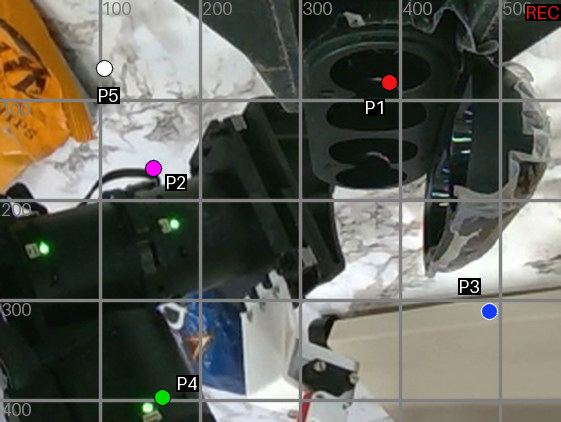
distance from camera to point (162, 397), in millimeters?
In this image, the depth of point (162, 397) is roughly 288 mm.
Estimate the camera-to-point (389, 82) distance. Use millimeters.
The distance from the camera to point (389, 82) is 105 mm.
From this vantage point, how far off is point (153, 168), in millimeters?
Point (153, 168) appears at a camera distance of 599 mm.
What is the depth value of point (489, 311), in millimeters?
Point (489, 311) appears at a camera distance of 479 mm.
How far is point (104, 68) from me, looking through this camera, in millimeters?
The estimated depth of point (104, 68) from the camera is 545 mm.
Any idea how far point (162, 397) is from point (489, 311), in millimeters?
The real-world distance between point (162, 397) and point (489, 311) is approximately 268 mm.
